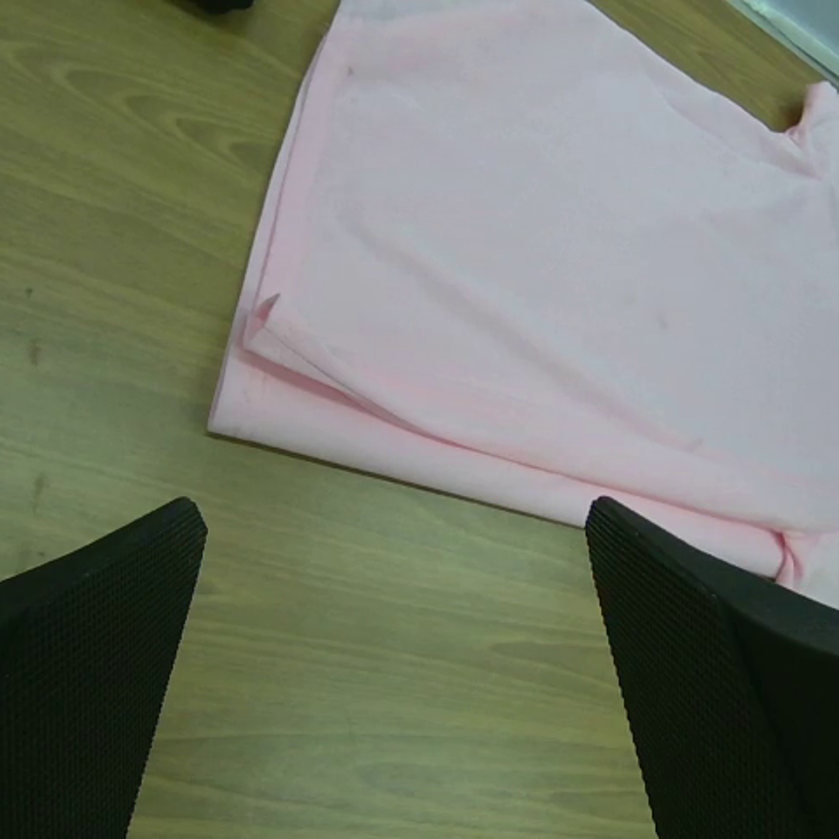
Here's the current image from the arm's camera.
> How big is the gap between the gripper tips and the pink cloth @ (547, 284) (meters)?
0.301 m
